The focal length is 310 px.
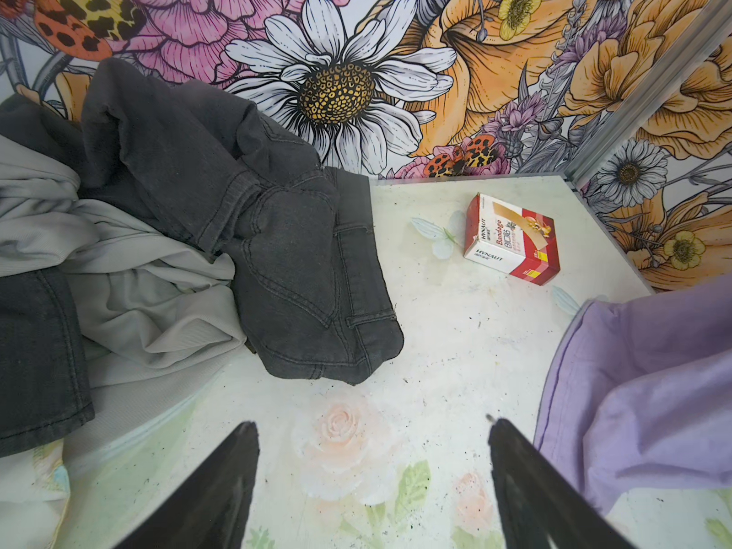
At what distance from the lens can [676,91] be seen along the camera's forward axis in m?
0.507

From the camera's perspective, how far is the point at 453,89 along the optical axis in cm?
44.7

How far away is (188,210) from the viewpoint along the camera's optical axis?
0.938 ft

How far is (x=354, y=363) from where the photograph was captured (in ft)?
1.052

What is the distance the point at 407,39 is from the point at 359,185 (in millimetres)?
187

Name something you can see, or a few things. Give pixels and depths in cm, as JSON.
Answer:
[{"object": "cloth", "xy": [689, 380], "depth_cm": 30.7}]

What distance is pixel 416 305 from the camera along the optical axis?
1.368ft

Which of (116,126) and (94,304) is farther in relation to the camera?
(94,304)

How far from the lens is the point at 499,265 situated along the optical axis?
1.515 feet

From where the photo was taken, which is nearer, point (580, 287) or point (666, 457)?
point (666, 457)

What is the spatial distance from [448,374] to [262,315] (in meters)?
0.230

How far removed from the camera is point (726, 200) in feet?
1.542

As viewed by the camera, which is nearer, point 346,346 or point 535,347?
point 346,346

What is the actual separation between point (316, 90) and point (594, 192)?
0.637 metres

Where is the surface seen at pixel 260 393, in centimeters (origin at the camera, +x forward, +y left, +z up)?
(32.9, 11.0, -11.6)

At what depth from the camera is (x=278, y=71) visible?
0.370 meters

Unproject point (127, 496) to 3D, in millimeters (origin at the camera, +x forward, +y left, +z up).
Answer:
(271, 199, -174)

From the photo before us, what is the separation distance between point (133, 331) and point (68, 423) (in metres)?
0.082
